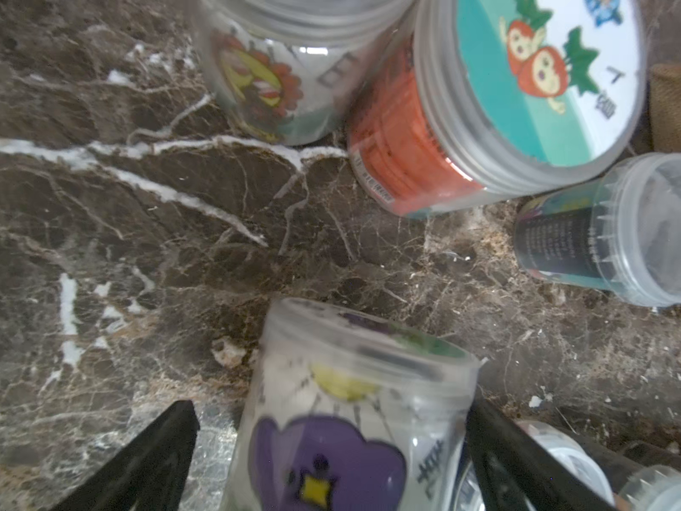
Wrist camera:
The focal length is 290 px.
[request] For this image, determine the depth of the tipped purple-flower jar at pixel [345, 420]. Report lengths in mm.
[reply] around 73 mm
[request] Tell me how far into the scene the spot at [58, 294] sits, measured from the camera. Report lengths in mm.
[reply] around 124 mm
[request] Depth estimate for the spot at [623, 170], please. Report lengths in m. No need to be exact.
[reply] around 0.14 m
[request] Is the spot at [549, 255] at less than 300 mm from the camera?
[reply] yes
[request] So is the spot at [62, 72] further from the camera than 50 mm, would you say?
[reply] yes
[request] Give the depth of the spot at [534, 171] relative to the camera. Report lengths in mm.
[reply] around 90 mm
